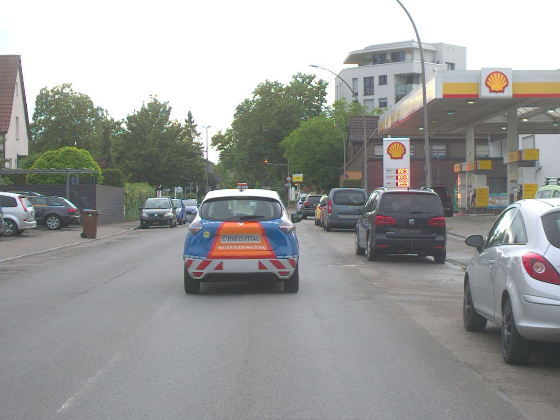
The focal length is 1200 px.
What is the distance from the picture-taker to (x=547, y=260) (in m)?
10.0

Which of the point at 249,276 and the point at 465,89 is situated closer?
the point at 249,276

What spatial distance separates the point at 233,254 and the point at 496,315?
18.8 ft

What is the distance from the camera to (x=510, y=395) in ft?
29.0

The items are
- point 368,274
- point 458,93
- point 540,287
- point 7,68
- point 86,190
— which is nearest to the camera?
point 540,287

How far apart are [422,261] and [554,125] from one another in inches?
1668

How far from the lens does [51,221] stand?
50.7 meters

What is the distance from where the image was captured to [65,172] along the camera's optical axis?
62.8 m

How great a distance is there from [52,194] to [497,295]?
135ft

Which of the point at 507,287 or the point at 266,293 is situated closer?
the point at 507,287

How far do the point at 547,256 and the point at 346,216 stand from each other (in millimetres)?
37628

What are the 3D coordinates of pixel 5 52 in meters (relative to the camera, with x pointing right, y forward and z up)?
(-18.03, 78.76, 10.25)

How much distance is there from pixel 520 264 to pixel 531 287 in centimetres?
36

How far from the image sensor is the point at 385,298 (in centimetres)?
1701

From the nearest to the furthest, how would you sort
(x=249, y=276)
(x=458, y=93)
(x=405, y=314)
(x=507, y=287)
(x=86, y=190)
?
(x=507, y=287)
(x=405, y=314)
(x=249, y=276)
(x=458, y=93)
(x=86, y=190)

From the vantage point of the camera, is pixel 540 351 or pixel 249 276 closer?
pixel 540 351

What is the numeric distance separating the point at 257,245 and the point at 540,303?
7389mm

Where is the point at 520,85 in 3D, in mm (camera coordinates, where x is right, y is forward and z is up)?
(9239, 46103, 4753)

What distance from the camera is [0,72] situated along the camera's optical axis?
77.8 meters

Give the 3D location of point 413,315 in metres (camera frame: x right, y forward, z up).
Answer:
(1.64, 14.68, -1.28)

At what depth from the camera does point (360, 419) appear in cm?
804

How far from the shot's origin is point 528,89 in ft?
152

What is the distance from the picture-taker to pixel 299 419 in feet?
26.1
